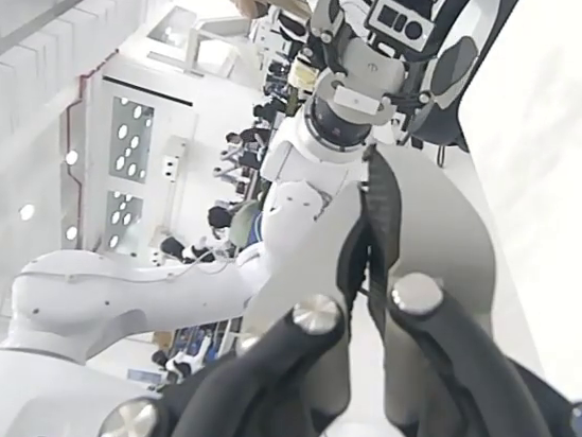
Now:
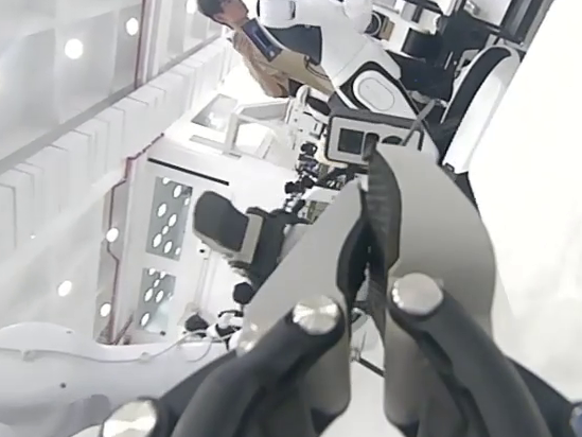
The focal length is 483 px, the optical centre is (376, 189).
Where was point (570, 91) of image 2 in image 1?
[559, 44]
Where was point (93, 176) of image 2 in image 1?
[46, 95]
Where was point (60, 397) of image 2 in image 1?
[105, 312]
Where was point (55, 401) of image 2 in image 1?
[101, 316]
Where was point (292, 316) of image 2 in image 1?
on the gripper
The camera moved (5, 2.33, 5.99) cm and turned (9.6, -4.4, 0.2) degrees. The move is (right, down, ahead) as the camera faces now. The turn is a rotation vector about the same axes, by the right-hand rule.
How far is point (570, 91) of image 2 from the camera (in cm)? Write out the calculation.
Same point in image 1: (559, 44)
Lens distortion: small
With the camera's turn undone = (559, 44) rotated by (-9.6, 4.4, -0.2) degrees = (595, 125)
Disparity in y = 125 − 91 = 34 px
Pixels from centre = 125 − 189 = -64 px
Depth = (focal length × move down − pixels from centre × move ahead) / disparity = (483 × 2.33 − (-64) × 5.99) / 34 = (1125.39 − (-383.36)) / 34 = 1508.75 / 34 = 44.4 cm
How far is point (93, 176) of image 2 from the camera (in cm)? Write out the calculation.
Same point in image 1: (46, 95)
Lens distortion: too large to triangulate
Depth by eye ≈ 483.5 cm
